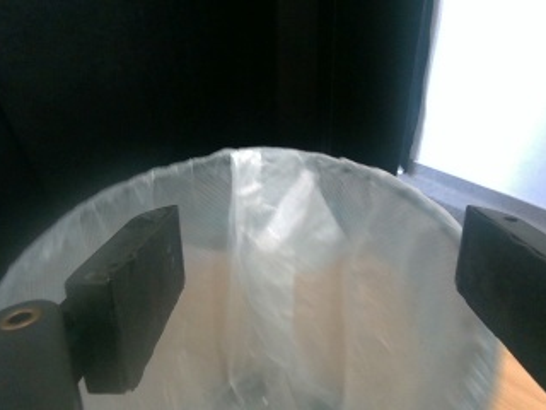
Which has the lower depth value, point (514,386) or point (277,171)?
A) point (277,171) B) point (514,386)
A
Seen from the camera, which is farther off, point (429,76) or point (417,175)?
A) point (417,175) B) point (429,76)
A
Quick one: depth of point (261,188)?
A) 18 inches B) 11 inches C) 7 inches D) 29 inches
B
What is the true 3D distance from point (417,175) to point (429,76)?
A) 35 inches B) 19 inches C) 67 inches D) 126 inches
B
